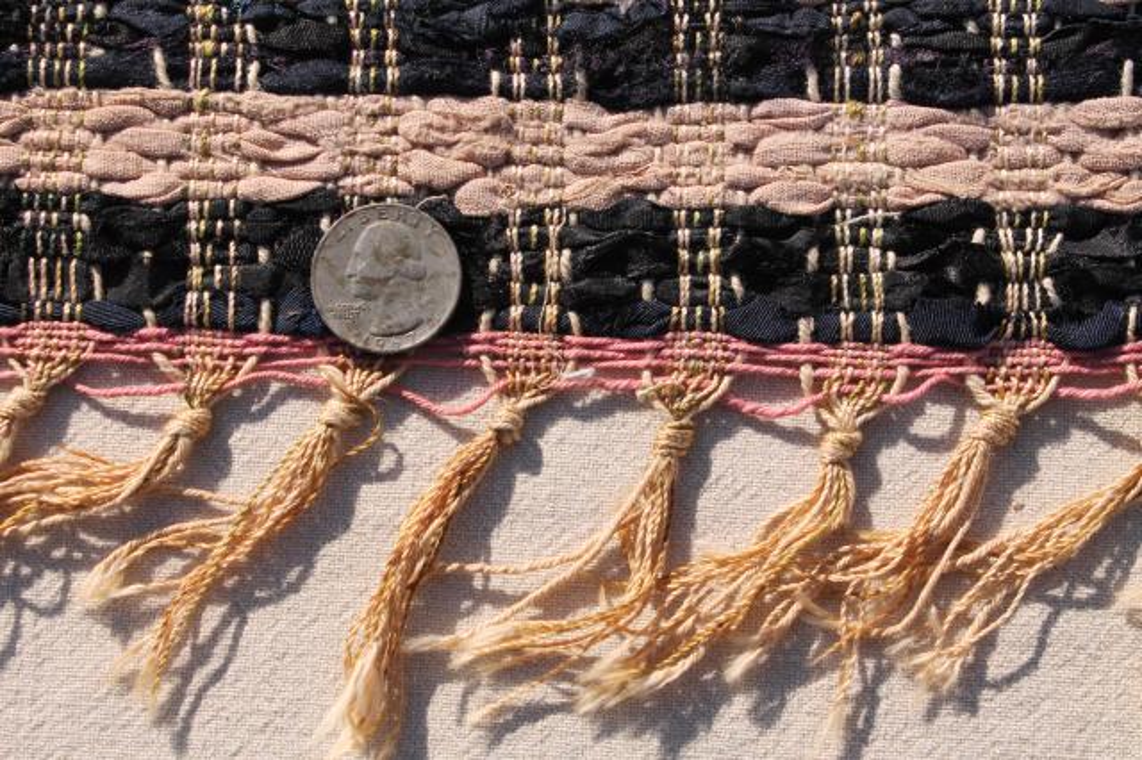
Is the coin with washington profile @ (386, 277)'s width bigger than 37 mm? (Y/N) N
Tell me how far into the scene the coin with washington profile @ (386, 277) sits, measured from the camera. About 290 mm from the camera.
The coin with washington profile @ (386, 277) and the tassel @ (630, 541): distance? I get 59 mm.
